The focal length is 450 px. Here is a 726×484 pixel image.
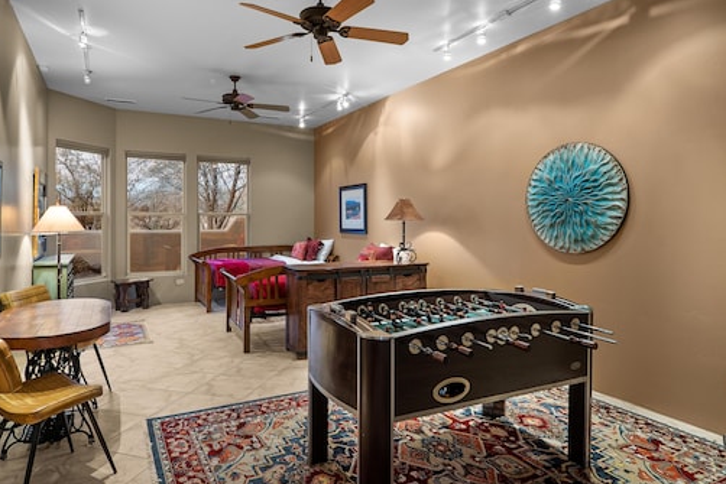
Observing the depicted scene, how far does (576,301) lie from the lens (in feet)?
12.5

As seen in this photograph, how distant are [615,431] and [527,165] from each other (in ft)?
7.53

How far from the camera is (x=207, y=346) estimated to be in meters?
4.86

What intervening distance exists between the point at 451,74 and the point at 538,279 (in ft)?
8.26

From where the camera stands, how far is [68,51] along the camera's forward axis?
4433 mm

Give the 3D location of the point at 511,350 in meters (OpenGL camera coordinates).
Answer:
(0.73, -0.54, -2.24)

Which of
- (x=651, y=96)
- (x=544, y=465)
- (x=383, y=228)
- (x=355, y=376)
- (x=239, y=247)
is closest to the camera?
(x=355, y=376)

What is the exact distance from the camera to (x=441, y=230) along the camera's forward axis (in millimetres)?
5279

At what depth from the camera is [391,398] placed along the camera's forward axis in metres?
1.92

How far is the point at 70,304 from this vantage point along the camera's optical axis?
3112 mm

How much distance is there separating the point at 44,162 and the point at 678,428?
683 centimetres

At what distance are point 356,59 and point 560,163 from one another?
239 cm

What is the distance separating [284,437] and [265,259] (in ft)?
15.7

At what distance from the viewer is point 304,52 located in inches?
180

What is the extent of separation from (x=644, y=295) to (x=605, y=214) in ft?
2.16

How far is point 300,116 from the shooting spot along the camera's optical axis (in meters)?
7.35

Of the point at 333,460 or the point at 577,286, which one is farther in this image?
the point at 577,286

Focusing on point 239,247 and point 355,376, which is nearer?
point 355,376

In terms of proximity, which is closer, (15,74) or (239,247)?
(15,74)

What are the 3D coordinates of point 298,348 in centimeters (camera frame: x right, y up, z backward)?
(-66, -108, -449)

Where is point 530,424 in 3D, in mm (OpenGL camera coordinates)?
(1129, -1237, -3085)

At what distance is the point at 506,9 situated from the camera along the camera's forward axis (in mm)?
3678

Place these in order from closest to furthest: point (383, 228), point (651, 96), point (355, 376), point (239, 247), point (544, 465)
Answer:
point (355, 376), point (544, 465), point (651, 96), point (383, 228), point (239, 247)
